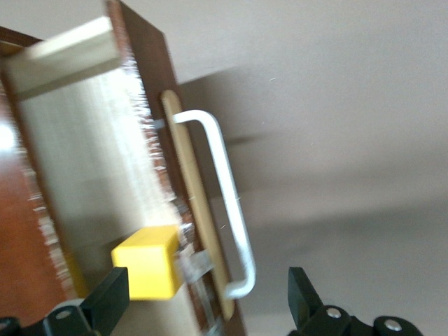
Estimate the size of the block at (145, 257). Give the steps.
Physical span ≈ 5.9 cm
Opposite edges: (144, 227), (148, 299)
Span in pixels = √((148 - 144)² + (299 - 227)²) = 72 px
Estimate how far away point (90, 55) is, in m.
0.222
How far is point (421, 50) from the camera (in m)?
0.300
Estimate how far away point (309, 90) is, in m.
0.334
